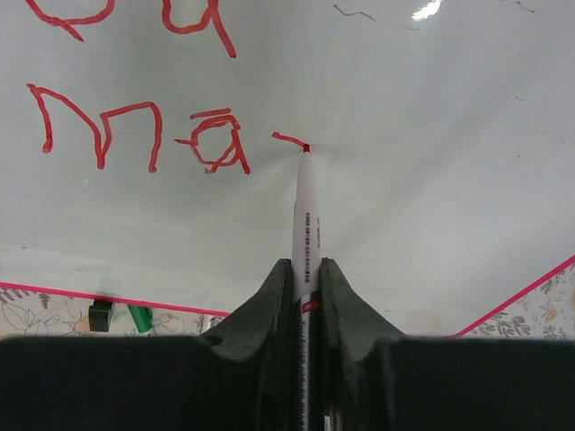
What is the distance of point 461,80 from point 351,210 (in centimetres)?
8.7

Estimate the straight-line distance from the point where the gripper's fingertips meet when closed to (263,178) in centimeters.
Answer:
6.3

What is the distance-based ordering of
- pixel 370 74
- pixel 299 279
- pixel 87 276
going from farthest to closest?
1. pixel 87 276
2. pixel 370 74
3. pixel 299 279

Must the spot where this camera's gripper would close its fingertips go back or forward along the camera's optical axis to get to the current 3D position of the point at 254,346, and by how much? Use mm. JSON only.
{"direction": "back", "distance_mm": 80}

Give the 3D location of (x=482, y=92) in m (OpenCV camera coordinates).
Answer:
(0.081, -0.051, 0.156)

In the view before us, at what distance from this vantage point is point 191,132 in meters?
0.17

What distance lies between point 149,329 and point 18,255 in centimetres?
11.1

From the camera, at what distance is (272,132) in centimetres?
17.3

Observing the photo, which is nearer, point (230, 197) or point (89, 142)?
point (89, 142)

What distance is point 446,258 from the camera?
0.25 m

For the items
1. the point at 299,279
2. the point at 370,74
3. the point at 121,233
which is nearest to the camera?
the point at 299,279

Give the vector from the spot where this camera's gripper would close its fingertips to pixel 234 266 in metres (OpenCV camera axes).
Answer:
(-0.042, 0.014, 0.110)

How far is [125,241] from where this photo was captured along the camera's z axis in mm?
240

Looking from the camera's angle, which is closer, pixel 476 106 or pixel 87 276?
pixel 476 106

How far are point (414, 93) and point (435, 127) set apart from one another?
21 millimetres

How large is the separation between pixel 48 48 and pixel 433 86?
0.483 feet

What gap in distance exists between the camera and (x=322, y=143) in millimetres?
177

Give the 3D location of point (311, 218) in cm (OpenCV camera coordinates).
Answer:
(0.8, 0.1, 13.4)

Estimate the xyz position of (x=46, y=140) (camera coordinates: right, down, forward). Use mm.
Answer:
(-109, -34, 181)

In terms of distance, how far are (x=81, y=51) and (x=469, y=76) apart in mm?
149

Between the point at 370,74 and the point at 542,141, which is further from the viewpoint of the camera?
the point at 542,141

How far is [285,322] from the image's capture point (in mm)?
92

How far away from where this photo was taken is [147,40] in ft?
0.47

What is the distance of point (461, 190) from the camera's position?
0.653ft

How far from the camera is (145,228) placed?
23.0cm

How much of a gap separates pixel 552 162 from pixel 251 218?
15.8cm

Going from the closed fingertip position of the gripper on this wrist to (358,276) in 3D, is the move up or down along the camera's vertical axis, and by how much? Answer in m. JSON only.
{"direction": "down", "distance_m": 0.022}
